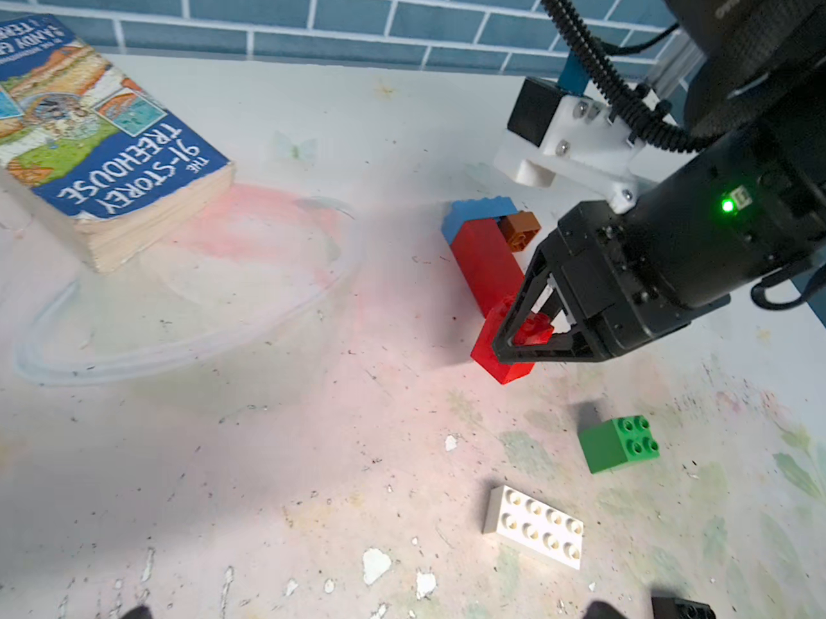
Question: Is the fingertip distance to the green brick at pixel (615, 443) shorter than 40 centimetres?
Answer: yes

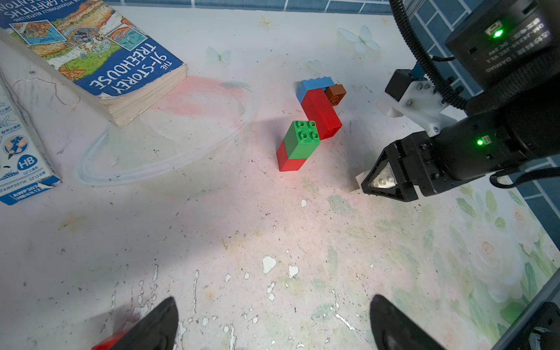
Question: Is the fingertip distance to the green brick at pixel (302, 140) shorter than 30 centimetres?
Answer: yes

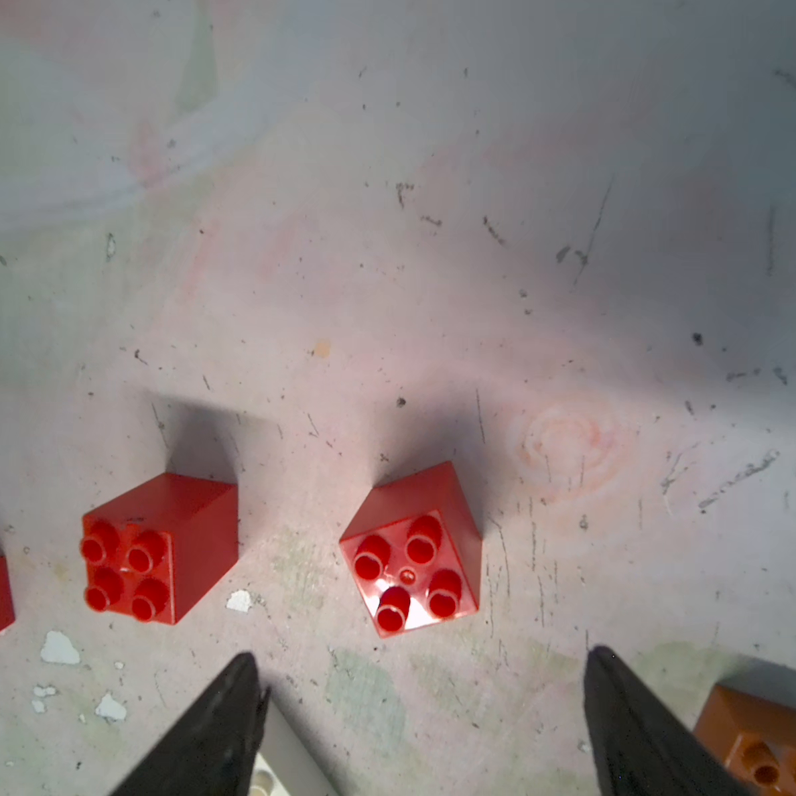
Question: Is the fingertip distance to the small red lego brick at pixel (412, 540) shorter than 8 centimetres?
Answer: yes

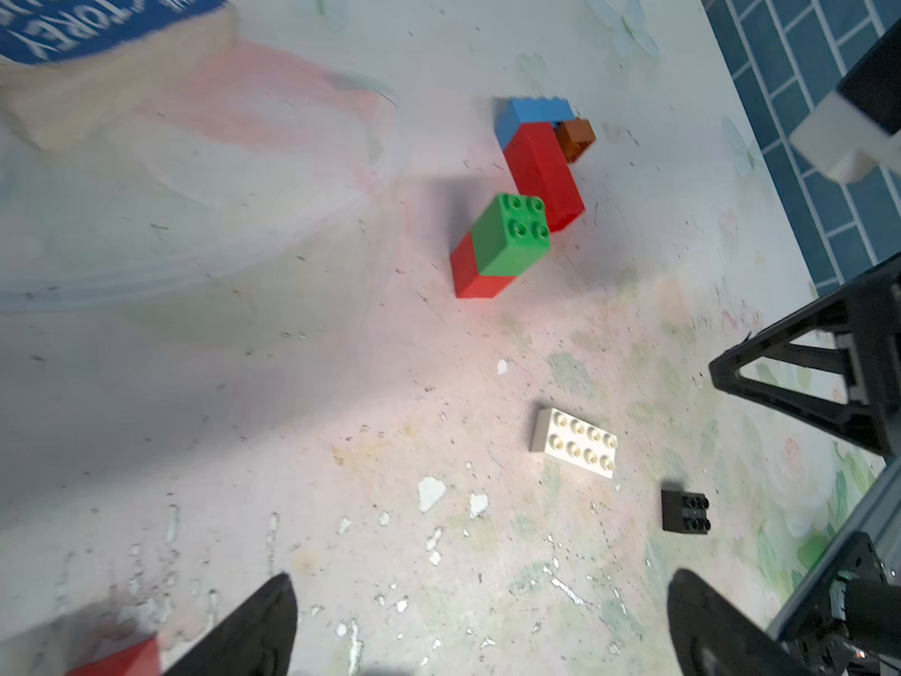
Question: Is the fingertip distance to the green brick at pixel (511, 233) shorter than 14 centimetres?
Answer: no

